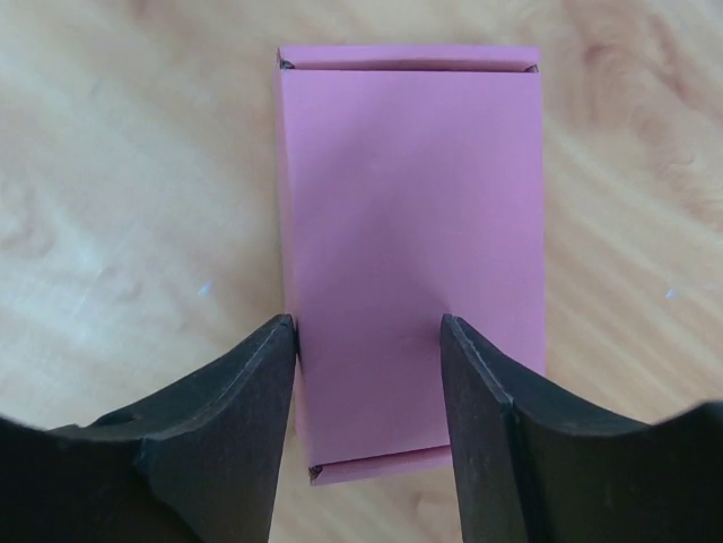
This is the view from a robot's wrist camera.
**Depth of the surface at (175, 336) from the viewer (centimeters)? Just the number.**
15.9

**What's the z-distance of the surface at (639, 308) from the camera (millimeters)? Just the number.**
195

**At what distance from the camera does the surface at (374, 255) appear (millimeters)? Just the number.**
141

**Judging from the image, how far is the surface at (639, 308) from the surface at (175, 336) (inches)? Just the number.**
7.0

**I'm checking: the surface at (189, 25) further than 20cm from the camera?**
No

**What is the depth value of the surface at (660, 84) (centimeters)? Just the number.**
18.6

